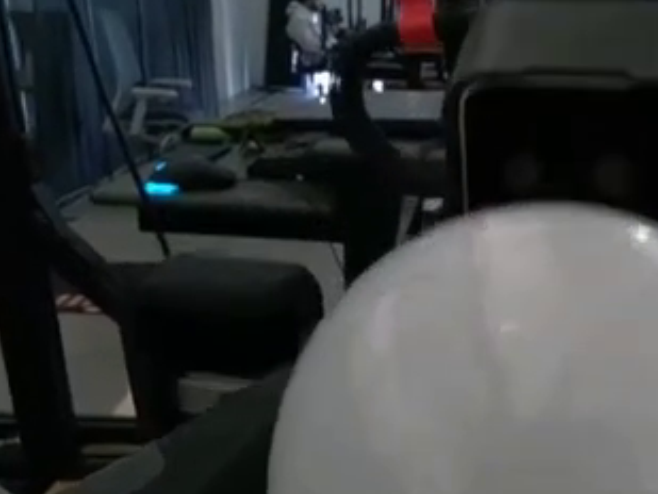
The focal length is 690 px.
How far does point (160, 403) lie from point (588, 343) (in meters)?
0.129

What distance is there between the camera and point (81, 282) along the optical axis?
0.570 metres

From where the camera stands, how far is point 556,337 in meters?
0.064

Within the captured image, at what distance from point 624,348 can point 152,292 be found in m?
0.123

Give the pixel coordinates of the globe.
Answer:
(565, 441)

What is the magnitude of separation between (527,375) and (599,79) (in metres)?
0.091

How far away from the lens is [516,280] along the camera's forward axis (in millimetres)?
69

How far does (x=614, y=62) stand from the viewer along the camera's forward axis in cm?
13.4

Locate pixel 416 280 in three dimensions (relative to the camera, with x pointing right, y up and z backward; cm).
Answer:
(1.0, -0.4, -7.4)

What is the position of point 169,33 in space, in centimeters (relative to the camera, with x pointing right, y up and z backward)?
(-107.4, 147.8, -501.8)

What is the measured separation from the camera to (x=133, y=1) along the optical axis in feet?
15.568

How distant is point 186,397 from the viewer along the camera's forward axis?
170 millimetres

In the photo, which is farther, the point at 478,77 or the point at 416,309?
the point at 478,77

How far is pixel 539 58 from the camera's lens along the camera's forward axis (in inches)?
5.45

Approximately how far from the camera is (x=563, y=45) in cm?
14.2

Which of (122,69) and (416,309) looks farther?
(122,69)

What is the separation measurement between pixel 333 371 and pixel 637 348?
30mm

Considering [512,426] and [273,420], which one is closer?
[512,426]
